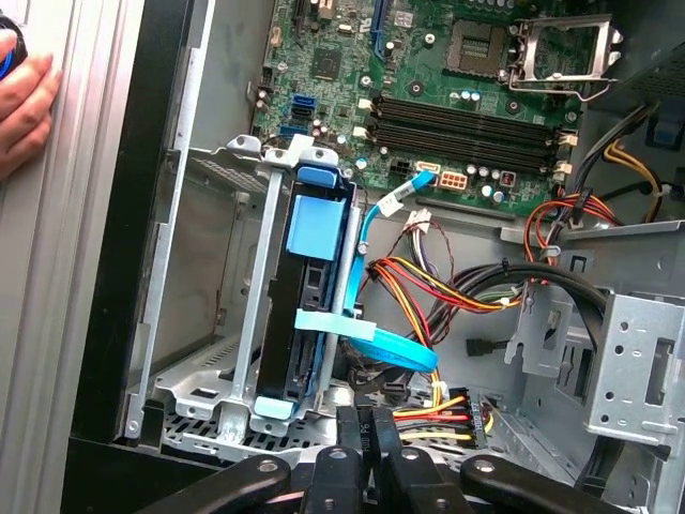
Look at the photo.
Operator: Which sits closer to the camera, the spot at [18, 122] or the spot at [653, 474], in this frame?
a) the spot at [18, 122]
b) the spot at [653, 474]
Robot: b
Operator: How far does the camera sit from the spot at [588, 137]?
a) 61 millimeters
b) 107 millimeters
c) 186 millimeters
d) 323 millimeters
Robot: d
Operator: Find the depth of the spot at [632, 423].
a) 177 millimeters
b) 85 millimeters
Robot: a
